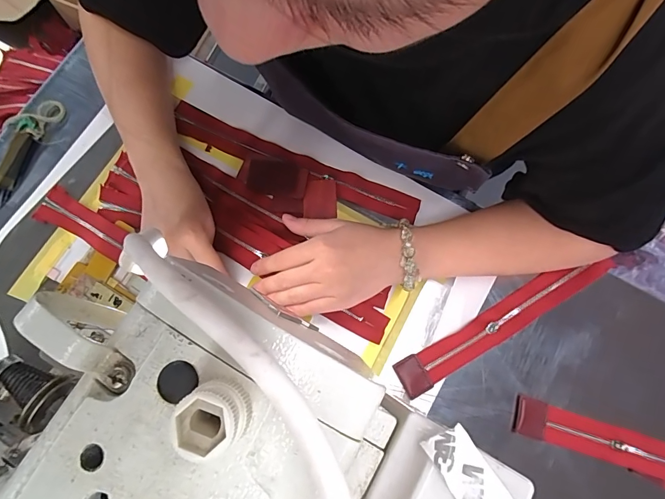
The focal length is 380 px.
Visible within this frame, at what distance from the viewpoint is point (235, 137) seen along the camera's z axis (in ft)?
1.380

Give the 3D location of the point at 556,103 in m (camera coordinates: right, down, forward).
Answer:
(0.118, -0.078, 0.215)

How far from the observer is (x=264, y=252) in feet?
1.247

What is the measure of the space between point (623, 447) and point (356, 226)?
316 millimetres

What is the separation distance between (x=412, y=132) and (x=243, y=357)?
255 millimetres

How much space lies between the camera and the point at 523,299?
15.87 inches

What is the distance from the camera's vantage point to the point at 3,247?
374 millimetres

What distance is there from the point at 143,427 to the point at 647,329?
0.474 meters

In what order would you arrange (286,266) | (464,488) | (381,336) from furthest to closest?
(381,336) > (286,266) > (464,488)

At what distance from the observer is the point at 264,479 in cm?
11.3

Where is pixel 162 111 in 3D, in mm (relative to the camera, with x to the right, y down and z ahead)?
(-175, -142, 378)

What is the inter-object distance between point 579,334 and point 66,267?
521 millimetres

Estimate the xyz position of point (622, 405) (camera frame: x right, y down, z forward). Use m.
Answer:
(0.268, 0.145, 0.383)

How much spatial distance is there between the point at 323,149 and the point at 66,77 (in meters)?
0.317

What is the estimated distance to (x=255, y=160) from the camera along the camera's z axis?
16.30 inches

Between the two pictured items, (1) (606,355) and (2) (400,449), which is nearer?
(2) (400,449)

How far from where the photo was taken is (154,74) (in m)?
0.384

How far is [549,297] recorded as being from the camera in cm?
40.7

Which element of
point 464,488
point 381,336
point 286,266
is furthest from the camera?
point 381,336

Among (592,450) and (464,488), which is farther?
(592,450)

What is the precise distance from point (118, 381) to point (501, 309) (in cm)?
36.7

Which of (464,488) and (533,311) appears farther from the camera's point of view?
(533,311)

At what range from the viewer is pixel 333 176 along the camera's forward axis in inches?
16.30
